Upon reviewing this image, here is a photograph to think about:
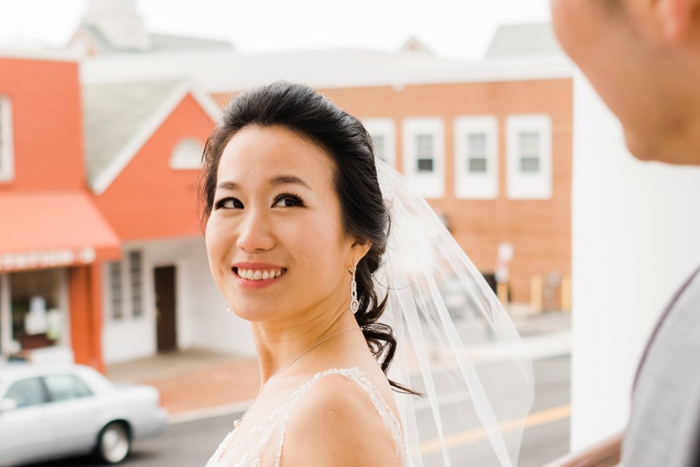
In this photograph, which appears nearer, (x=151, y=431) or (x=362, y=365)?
(x=362, y=365)

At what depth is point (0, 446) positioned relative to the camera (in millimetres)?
9592

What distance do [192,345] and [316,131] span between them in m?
16.2

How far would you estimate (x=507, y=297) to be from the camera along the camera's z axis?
66.8 ft

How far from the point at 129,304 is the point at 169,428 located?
15.4ft

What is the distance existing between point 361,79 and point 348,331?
19783 millimetres

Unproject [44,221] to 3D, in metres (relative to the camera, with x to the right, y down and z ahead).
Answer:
(-4.25, -0.15, 13.91)

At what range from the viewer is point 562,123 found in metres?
19.7

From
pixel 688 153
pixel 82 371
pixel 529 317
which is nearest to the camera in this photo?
pixel 688 153

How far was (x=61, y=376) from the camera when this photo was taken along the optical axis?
9.99 metres

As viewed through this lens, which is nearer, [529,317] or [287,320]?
[287,320]

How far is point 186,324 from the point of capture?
17.4 meters

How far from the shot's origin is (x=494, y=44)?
32216 millimetres

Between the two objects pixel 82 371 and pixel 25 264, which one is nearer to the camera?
pixel 82 371

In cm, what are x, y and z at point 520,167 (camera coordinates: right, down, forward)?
(354, -136, 2024)

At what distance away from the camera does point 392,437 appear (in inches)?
58.1

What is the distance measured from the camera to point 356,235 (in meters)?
1.76

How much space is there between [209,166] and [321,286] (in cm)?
37

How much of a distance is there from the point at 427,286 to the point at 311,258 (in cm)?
65

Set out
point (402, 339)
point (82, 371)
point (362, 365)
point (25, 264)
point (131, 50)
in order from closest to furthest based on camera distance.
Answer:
point (362, 365), point (402, 339), point (82, 371), point (25, 264), point (131, 50)

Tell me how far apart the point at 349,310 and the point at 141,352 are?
1536cm

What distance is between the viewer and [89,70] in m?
27.5

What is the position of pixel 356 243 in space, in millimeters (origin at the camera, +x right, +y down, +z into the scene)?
(12, 20, 1781)
